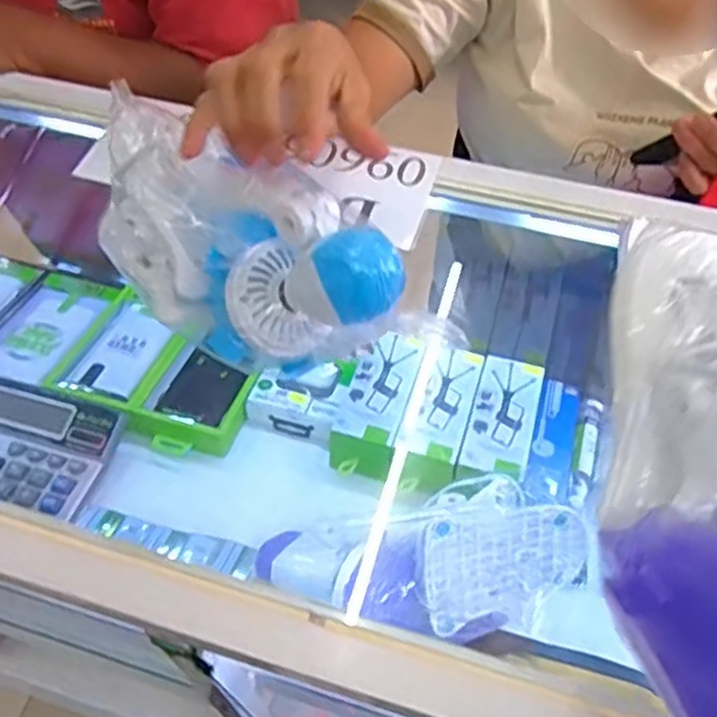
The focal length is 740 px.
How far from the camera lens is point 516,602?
0.595m

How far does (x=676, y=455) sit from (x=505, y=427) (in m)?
0.416

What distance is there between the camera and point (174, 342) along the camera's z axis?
2.588 feet

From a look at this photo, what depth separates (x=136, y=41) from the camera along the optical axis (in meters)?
0.726

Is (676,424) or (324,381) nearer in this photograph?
(676,424)

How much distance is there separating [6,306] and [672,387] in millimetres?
751

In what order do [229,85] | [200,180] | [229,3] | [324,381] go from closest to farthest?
[229,85] → [200,180] → [229,3] → [324,381]

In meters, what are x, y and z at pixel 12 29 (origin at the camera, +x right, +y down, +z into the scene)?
(-0.315, -0.300, 0.675)

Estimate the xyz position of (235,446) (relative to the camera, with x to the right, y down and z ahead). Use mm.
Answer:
(-123, 88, 743)

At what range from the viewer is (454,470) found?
68.1 cm

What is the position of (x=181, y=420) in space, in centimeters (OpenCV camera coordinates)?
(-17.6, 6.1, 73.6)

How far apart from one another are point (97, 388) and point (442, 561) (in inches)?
15.55

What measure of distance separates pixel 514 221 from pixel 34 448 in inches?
18.83

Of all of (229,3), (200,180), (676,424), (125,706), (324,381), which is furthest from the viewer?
(125,706)

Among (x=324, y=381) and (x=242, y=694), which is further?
(x=324, y=381)

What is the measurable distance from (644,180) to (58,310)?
2.084 feet

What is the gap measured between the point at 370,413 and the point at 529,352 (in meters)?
0.189

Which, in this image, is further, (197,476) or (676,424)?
(197,476)

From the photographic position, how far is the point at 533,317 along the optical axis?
2.624 ft

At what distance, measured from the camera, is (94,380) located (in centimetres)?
75.8

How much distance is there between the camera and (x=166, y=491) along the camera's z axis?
2.358 feet

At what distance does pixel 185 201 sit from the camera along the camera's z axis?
458 mm

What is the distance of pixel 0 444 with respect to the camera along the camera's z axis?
69.4 centimetres
